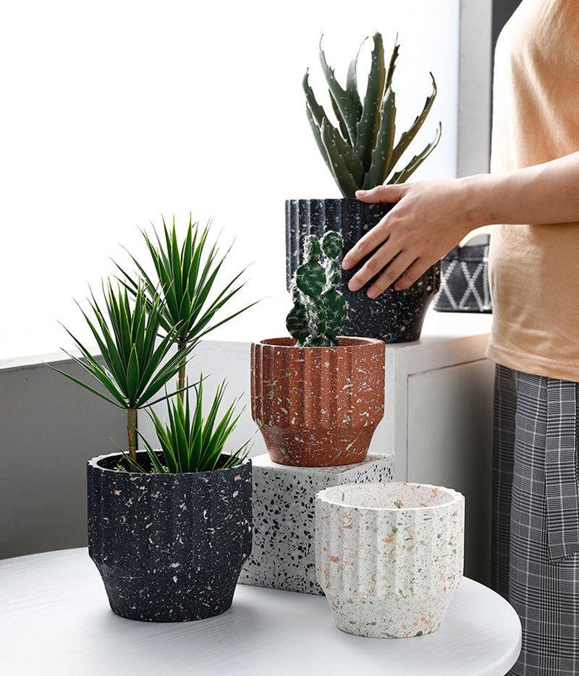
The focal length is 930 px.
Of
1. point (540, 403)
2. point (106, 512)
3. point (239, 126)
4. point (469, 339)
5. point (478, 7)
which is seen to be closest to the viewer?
point (106, 512)

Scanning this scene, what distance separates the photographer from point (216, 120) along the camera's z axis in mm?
1625

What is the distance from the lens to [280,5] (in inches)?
68.5

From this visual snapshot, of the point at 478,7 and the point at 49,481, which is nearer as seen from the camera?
the point at 49,481

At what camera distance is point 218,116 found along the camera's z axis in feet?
5.35

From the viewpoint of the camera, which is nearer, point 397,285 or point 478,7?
point 397,285

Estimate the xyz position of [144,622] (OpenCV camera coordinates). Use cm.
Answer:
(-13, 25, 82)

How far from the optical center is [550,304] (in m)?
1.15

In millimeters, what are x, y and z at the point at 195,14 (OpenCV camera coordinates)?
(-157, -540, 1552)

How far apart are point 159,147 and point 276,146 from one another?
0.34 metres

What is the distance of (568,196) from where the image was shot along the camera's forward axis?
103cm

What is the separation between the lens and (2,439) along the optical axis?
115 cm

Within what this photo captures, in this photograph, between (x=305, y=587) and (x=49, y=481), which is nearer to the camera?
(x=305, y=587)

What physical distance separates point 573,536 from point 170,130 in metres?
0.88

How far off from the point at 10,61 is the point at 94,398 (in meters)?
0.46

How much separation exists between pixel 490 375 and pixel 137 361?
83 cm

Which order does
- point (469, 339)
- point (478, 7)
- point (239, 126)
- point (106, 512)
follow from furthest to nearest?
1. point (478, 7)
2. point (239, 126)
3. point (469, 339)
4. point (106, 512)

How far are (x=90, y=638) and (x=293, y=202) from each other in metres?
0.66

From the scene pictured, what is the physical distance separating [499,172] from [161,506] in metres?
0.74

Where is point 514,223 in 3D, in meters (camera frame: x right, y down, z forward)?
(0.26, -0.13, 1.09)

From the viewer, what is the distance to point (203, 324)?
2.89ft

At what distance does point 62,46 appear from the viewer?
1.30m

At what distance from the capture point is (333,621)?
0.83 metres
